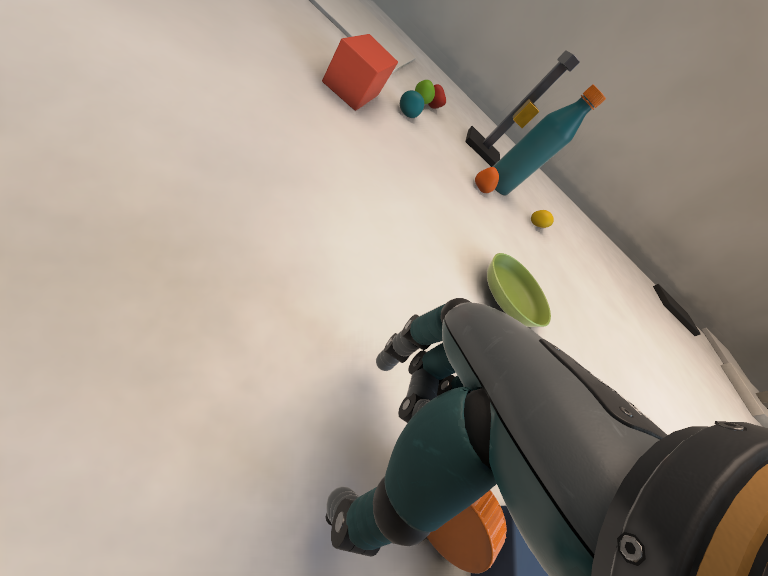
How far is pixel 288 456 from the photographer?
0.172 metres

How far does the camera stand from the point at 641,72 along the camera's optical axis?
0.966 m

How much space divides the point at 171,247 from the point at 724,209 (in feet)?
5.570

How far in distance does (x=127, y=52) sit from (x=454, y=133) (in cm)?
58.8

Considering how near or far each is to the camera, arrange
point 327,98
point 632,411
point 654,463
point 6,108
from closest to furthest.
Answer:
point 654,463, point 632,411, point 6,108, point 327,98

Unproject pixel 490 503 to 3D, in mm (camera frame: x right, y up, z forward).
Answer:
(58, -118, 169)

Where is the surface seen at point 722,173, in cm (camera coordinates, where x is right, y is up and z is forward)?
(117.2, 39.6, 107.4)

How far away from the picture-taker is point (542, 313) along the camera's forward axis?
415 millimetres

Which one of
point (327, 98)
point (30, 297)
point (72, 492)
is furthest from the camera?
point (327, 98)

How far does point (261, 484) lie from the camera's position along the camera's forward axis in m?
0.158

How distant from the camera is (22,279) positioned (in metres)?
0.146

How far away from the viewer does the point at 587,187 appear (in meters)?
1.214

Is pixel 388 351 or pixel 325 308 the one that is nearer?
pixel 388 351

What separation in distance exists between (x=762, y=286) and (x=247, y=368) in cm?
197.3

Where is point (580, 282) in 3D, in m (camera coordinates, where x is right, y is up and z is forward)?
(0.419, 0.012, 0.661)

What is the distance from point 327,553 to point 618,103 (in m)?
1.401

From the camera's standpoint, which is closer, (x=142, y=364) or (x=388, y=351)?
(x=142, y=364)

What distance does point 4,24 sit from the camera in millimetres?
206

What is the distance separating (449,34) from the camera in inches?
40.50

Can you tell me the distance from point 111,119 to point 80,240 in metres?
0.107

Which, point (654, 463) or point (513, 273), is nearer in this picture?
point (654, 463)

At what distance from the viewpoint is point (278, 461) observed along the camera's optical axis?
0.550 feet

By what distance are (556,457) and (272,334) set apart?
6.90 inches
